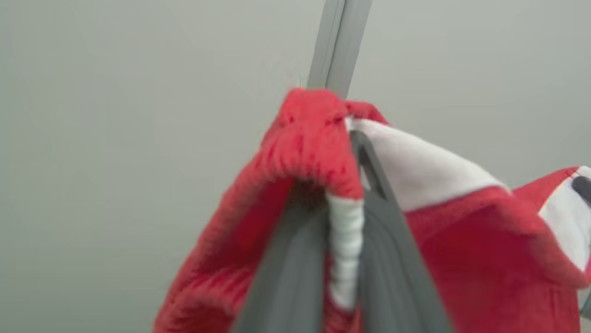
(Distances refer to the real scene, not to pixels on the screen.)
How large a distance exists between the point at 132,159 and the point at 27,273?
17.0cm

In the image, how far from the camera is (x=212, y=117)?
1.453 ft

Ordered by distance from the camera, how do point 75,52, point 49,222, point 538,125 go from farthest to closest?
1. point 538,125
2. point 49,222
3. point 75,52

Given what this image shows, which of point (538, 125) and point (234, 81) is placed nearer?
point (234, 81)

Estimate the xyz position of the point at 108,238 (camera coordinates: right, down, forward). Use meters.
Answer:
(-0.209, 0.079, 0.468)

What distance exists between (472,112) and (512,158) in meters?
0.131

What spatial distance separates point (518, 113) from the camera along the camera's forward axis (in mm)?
569

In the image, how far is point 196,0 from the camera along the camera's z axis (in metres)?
0.379

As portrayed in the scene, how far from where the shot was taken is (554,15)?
1.653 feet

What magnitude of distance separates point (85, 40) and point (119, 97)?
2.46 inches

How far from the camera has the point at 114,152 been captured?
0.428m

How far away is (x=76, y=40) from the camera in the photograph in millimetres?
370

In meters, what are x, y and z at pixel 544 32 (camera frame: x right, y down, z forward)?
(0.386, -0.206, 0.512)

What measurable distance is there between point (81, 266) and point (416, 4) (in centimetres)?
50.9

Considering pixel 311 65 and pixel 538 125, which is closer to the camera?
pixel 311 65

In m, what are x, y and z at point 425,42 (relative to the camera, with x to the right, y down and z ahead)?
(0.176, -0.168, 0.473)

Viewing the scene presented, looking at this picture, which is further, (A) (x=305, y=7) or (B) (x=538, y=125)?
(B) (x=538, y=125)

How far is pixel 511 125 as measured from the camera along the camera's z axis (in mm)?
576

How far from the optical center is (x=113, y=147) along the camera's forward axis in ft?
1.396

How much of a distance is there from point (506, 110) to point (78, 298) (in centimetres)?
64.2

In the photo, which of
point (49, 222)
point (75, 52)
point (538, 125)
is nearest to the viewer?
point (75, 52)

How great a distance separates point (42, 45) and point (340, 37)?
0.304 m

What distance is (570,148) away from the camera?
2.104 ft
